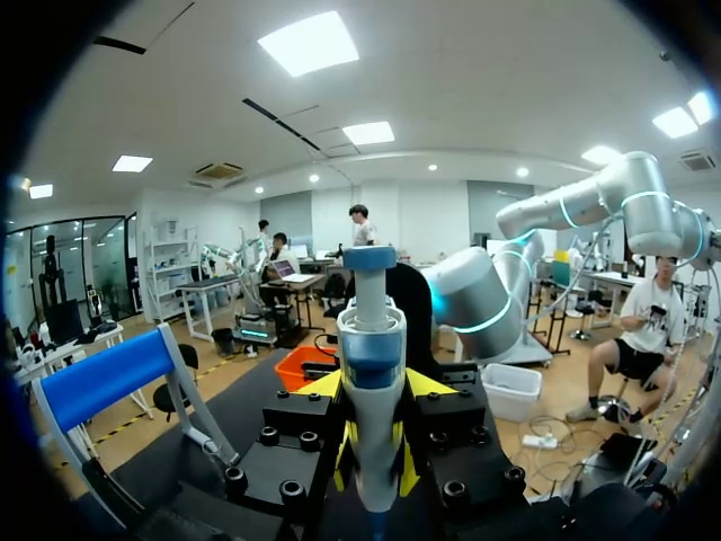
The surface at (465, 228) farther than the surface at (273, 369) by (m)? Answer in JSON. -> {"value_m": 4.29}
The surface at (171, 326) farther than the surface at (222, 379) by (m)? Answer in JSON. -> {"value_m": 1.21}
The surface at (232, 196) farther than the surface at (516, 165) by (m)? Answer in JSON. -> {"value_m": 1.53}
